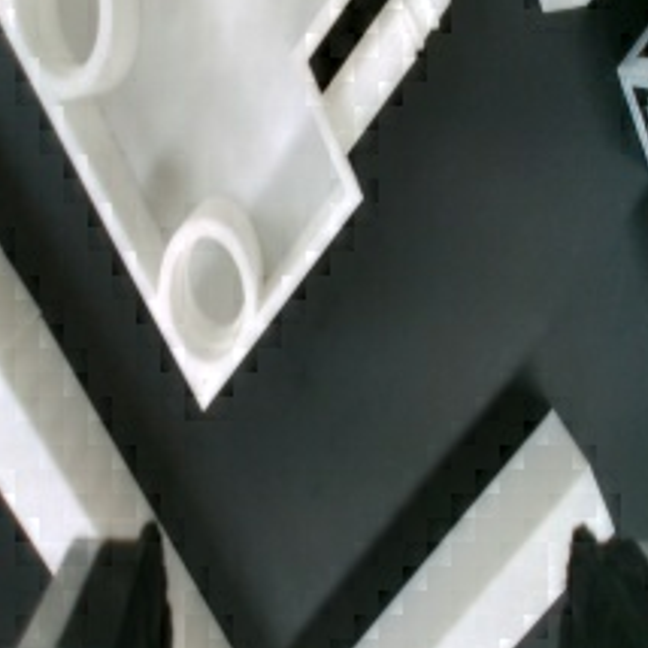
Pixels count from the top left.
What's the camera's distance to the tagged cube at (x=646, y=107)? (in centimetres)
About 17.0 centimetres.

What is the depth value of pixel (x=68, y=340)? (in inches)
About 7.7 inches.

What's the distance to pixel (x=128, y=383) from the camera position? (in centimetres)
About 20.0 centimetres.

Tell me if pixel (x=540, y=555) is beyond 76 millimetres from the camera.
Yes.

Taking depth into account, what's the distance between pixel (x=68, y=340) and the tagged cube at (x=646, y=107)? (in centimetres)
About 22.6 centimetres.

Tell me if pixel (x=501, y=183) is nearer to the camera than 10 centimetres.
No.

